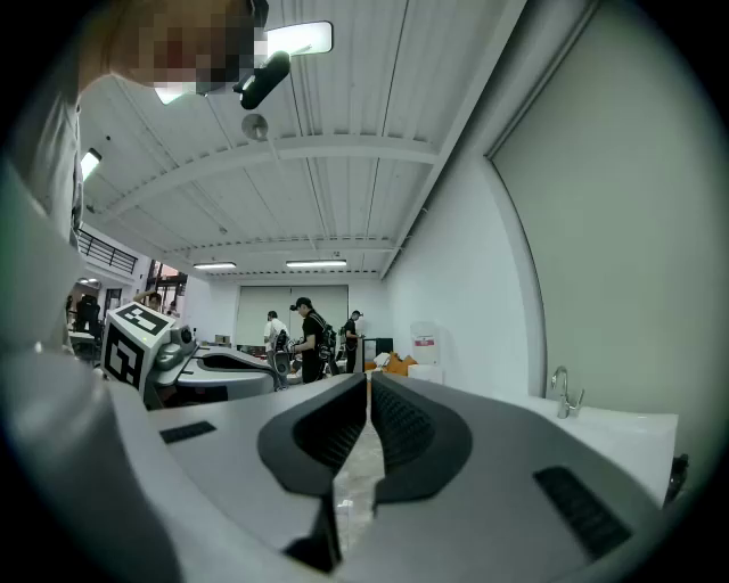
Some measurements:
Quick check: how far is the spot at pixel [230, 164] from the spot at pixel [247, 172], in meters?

About 0.393 m

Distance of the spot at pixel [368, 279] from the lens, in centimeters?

About 477.2 cm

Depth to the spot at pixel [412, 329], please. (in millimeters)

About 1827 mm

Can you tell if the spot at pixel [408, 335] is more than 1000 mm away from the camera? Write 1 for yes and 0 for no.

1

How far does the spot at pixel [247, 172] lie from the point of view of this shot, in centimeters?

About 151.1 cm

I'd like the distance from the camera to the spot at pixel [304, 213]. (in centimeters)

About 236.7 cm

